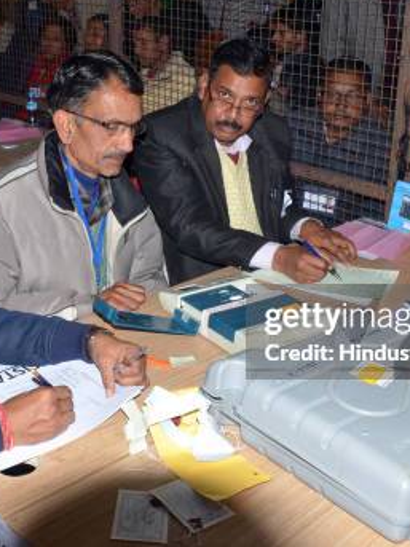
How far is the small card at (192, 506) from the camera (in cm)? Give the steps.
Edges: (155, 488), (219, 523)
Real span: about 12.3 cm
Span in the image = sqrt((219 - 155)^2 + (523 - 488)^2) = 73 px
Focal length: about 700 px
Distance from the camera = focal length * real span / span in the image = 700 * 12.3 / 73 = 117.9 cm
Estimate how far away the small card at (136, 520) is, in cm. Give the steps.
Edges: (112, 517), (169, 517)
Real span: about 9.3 cm
Span in the image = 169 - 112 = 57 px
Distance from the camera = focal length * real span / span in the image = 700 * 9.3 / 57 = 114.2 cm
